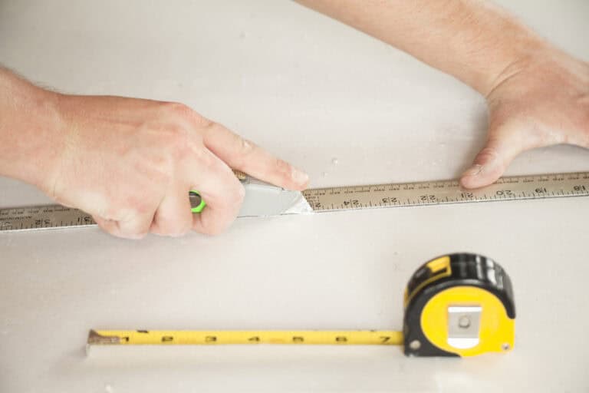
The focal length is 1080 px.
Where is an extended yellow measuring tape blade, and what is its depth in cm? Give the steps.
Position in the image: (244, 337)
Edge pixels: (90, 337), (400, 337)
Span in the image = 400 - 90 = 310 px
Actual span ~ 18.7 cm
Depth = focal length * actual span / span in the image = 1080 * 18.7 / 310 = 65.1 cm
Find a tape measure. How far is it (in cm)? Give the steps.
Position in the image: (430, 318)
Edge pixels: (90, 345), (513, 302)
Span in the image = sqrt((513 - 90)**2 + (345 - 302)**2) = 425 px
Actual span ~ 24.4 cm
Depth = focal length * actual span / span in the image = 1080 * 24.4 / 425 = 62.0 cm
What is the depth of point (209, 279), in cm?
69.2
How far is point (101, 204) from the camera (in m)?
0.654
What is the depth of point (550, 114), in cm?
76.5
